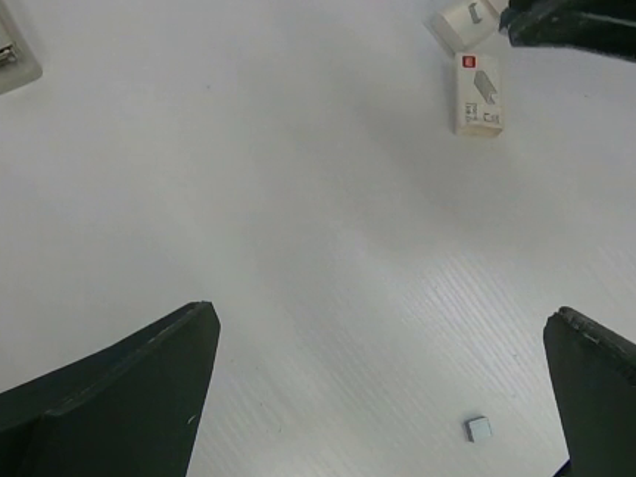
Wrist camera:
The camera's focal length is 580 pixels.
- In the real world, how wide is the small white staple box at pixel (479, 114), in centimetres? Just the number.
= 2.8
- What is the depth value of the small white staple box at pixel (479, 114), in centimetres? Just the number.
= 36.7
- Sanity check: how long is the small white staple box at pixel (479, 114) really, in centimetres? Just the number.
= 5.4
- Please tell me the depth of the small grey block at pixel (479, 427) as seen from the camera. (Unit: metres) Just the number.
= 0.335
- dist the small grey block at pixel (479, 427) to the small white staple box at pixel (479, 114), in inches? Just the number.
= 7.6
